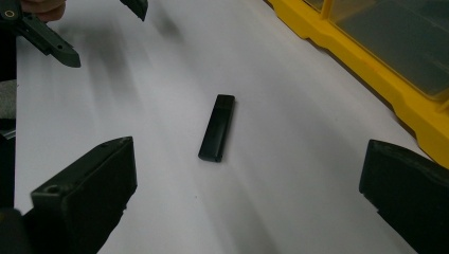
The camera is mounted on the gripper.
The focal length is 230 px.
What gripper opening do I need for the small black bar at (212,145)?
1.7 cm
